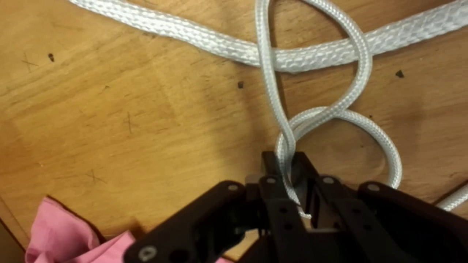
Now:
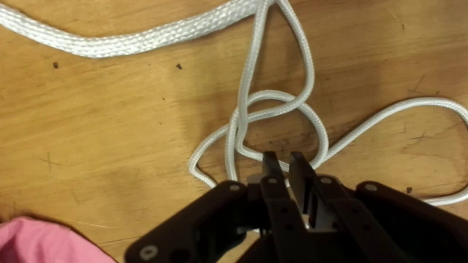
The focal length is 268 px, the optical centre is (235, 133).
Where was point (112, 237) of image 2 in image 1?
out of view
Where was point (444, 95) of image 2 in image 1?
out of view
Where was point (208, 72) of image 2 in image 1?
[443, 78]
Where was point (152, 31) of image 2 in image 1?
[382, 31]
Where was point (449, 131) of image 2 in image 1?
out of view
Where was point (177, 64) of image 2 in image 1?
[399, 71]
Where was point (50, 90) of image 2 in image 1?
[230, 113]
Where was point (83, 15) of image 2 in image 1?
[281, 22]
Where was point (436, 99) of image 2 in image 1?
out of view
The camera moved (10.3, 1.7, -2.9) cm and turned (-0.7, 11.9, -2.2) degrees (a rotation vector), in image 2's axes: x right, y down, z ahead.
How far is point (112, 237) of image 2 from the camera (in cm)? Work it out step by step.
In image 1: out of view, so can't triangulate
Depth ≈ 25.6 cm
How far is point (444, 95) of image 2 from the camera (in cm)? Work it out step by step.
In image 1: out of view, so can't triangulate
Depth ≈ 19.7 cm
